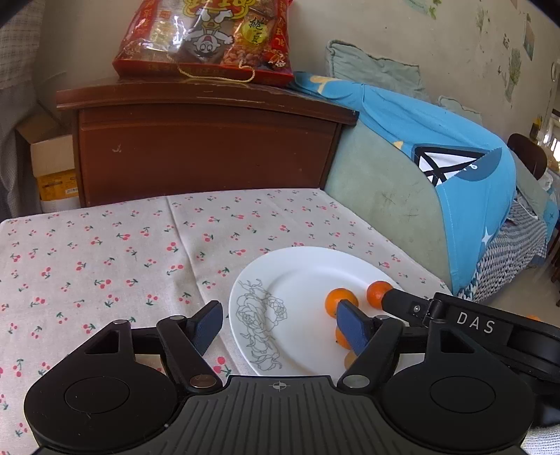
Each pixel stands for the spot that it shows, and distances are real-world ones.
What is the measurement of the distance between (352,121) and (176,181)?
0.326 m

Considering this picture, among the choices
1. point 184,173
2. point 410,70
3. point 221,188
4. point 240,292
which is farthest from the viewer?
point 410,70

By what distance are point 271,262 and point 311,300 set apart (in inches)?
2.37

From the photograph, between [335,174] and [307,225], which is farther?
[335,174]

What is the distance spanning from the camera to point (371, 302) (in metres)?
0.264

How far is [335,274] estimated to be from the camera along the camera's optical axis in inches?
11.90

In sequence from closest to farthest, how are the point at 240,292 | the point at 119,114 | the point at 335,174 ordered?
the point at 240,292 → the point at 119,114 → the point at 335,174

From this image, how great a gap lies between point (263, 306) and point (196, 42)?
0.513 metres

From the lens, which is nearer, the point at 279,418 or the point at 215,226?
the point at 279,418

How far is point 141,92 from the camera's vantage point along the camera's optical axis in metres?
0.265

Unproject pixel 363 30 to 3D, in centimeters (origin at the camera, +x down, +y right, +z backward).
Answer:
(-73.8, 29.0, -65.6)

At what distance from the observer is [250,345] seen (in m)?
0.194

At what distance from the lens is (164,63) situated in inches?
15.90

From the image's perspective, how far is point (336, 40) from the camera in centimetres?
55.0

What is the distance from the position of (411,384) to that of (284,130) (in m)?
0.417

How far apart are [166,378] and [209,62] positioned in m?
0.578

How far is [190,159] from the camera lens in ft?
1.208

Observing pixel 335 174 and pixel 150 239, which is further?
pixel 335 174

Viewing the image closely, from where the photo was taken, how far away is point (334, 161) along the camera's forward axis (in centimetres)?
49.9

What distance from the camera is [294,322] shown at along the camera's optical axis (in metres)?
0.235

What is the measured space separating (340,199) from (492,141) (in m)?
0.309

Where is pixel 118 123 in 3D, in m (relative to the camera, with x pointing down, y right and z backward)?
(-0.165, -0.226, -0.284)

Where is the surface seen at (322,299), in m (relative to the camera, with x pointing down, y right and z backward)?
(0.060, 0.043, -0.267)
